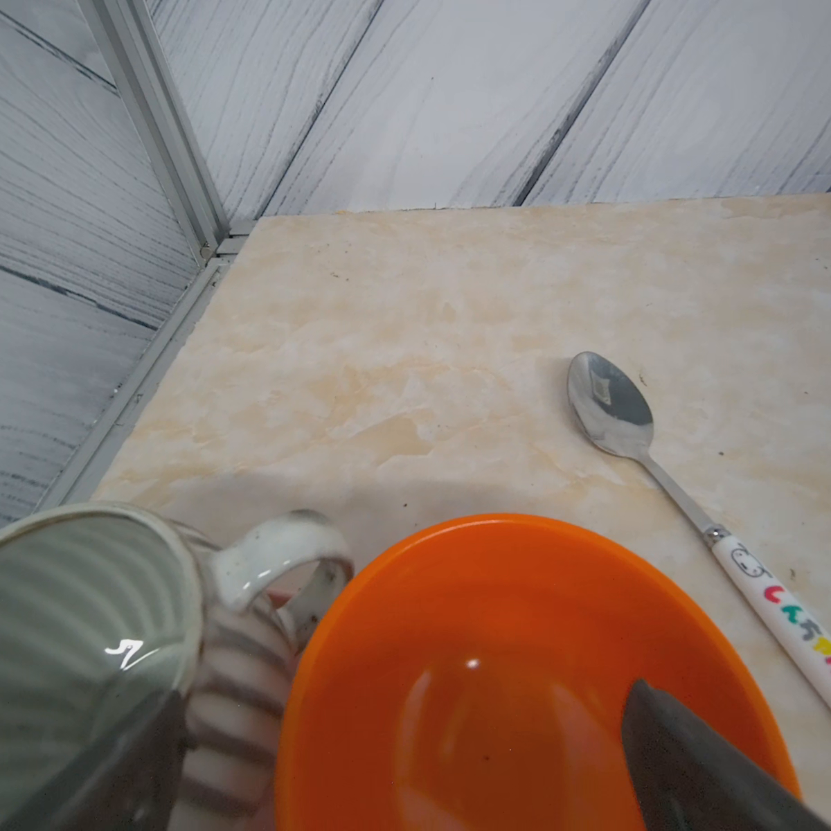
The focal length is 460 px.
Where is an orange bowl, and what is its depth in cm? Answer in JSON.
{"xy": [468, 649], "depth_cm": 15.6}
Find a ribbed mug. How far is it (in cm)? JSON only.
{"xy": [14, 649], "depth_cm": 12.6}
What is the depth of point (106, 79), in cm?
30.7
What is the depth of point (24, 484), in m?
0.28
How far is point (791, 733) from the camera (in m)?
0.15
